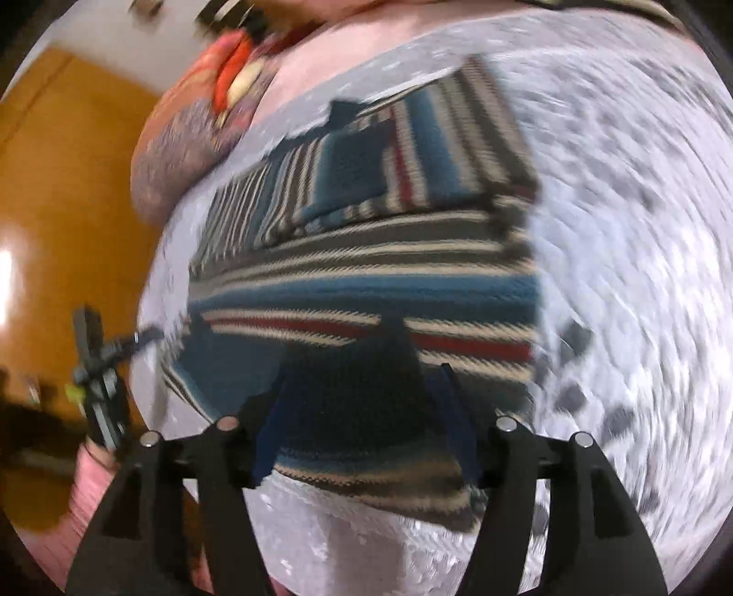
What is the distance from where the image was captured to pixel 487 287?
6.60 inches

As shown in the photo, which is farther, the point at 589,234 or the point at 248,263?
the point at 248,263

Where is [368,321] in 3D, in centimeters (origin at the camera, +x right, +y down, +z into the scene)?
(0.0, 1.5, 21.7)

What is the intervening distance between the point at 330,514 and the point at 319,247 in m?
0.257

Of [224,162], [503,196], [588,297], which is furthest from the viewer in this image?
[224,162]

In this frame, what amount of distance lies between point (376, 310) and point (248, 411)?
5.60 inches

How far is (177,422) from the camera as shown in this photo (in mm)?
398

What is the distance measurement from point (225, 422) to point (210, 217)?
501mm

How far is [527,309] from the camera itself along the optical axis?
14.9 centimetres

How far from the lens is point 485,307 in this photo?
6.52 inches

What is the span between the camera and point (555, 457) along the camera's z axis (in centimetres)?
6.1

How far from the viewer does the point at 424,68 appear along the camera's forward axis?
10.85 inches

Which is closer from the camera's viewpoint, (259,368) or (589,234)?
(589,234)

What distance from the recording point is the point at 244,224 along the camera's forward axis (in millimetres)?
353

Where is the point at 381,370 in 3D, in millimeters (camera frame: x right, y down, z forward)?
(10, 50, 200)

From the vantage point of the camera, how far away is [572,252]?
0.149 meters

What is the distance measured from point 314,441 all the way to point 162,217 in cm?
100.0
